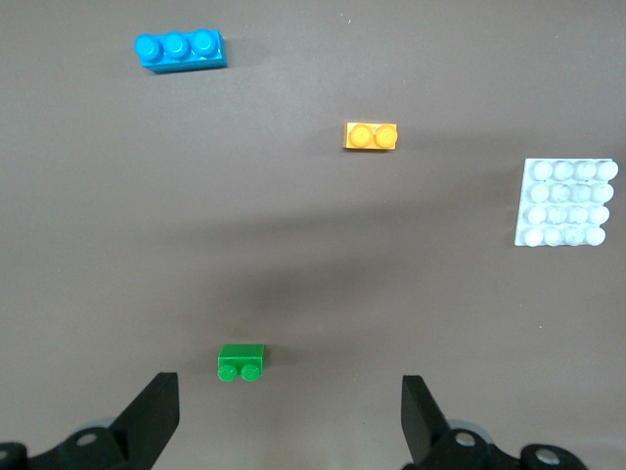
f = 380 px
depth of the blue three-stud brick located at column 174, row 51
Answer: 0.42 meters.
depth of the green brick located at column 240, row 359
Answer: 0.54 meters.
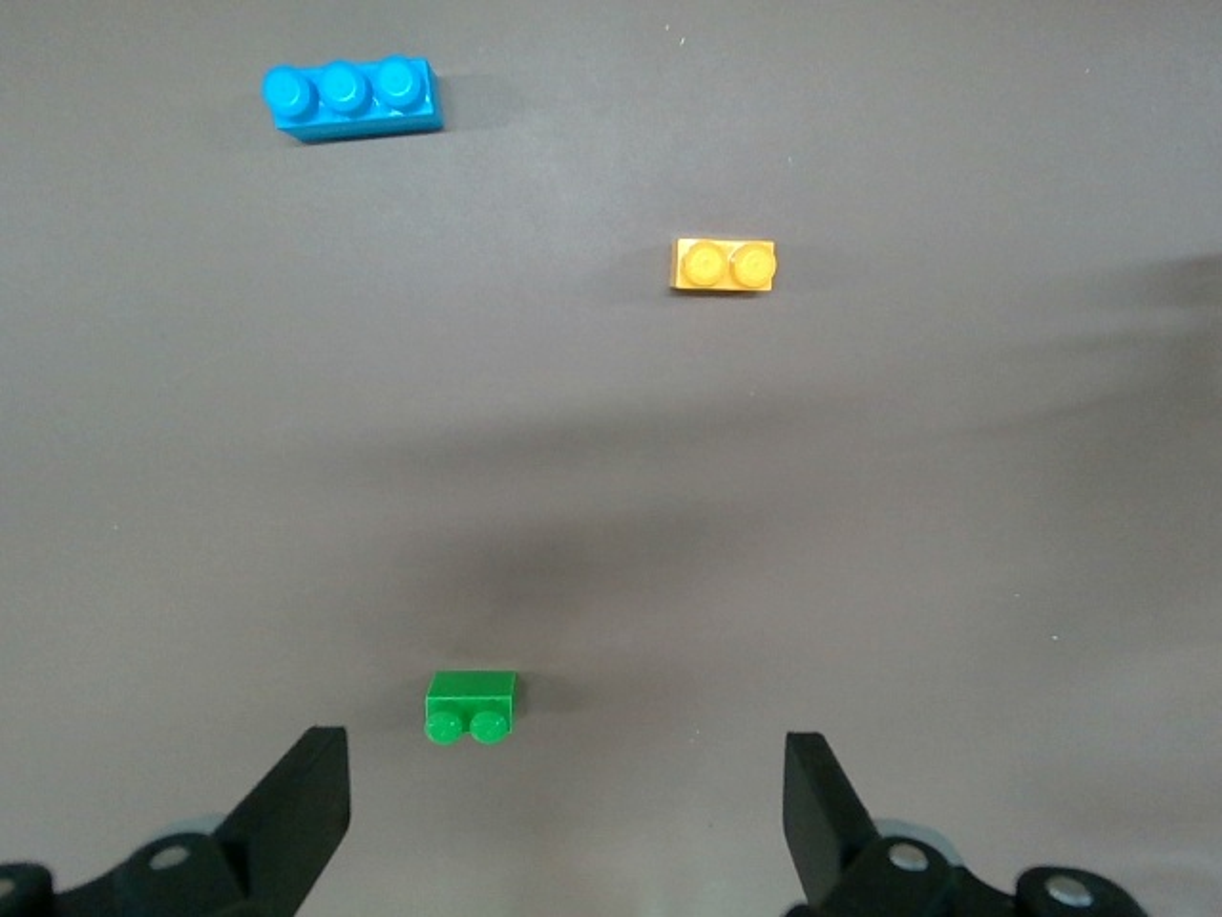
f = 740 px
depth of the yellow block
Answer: 0.46 meters.
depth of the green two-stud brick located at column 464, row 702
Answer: 0.54 meters.
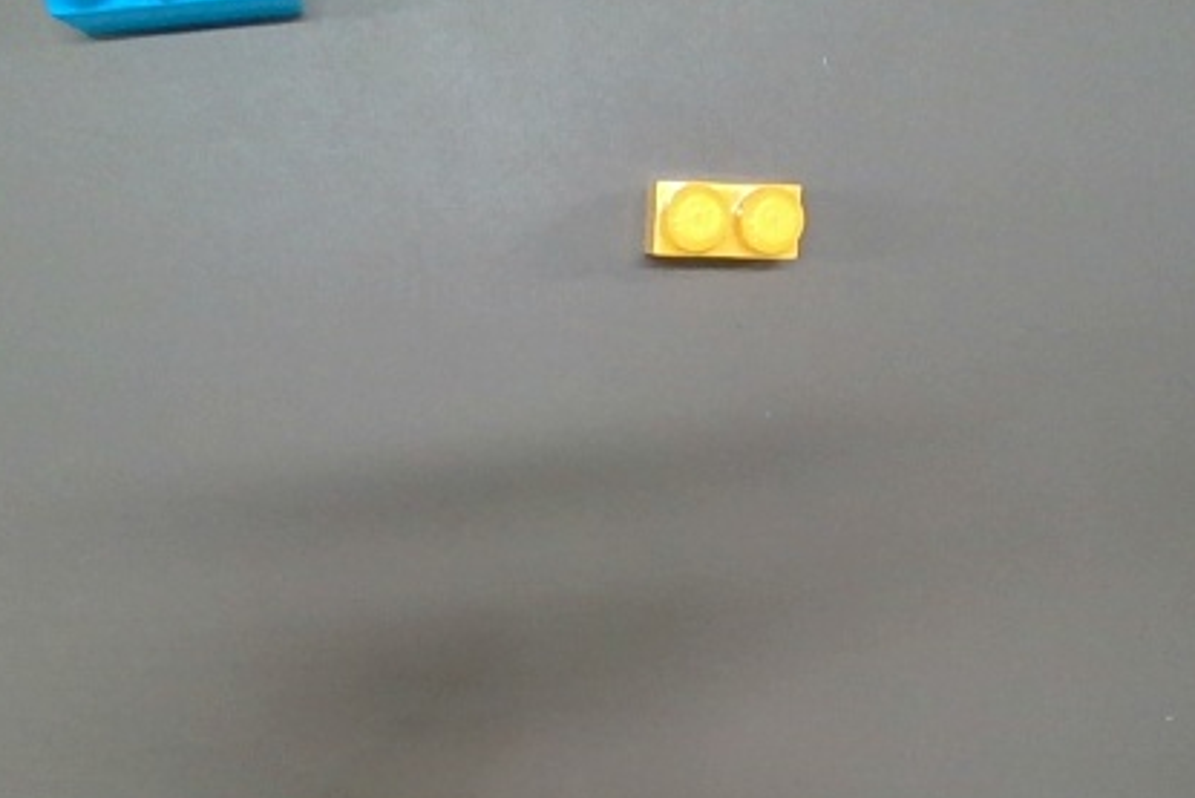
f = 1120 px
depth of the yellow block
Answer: 0.46 meters.
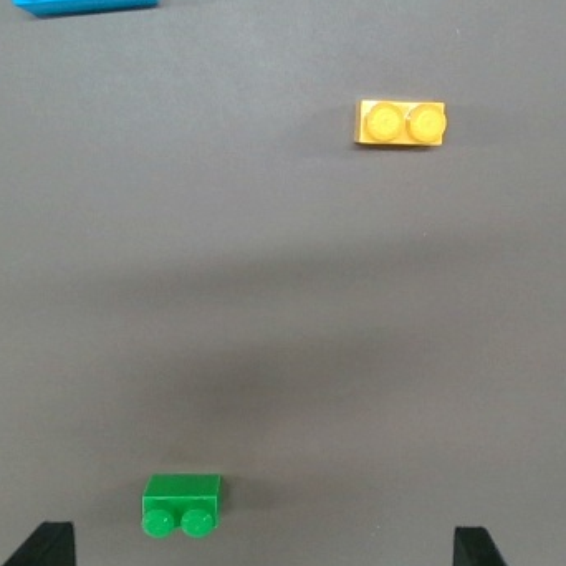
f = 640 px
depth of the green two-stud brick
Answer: 0.54 meters.
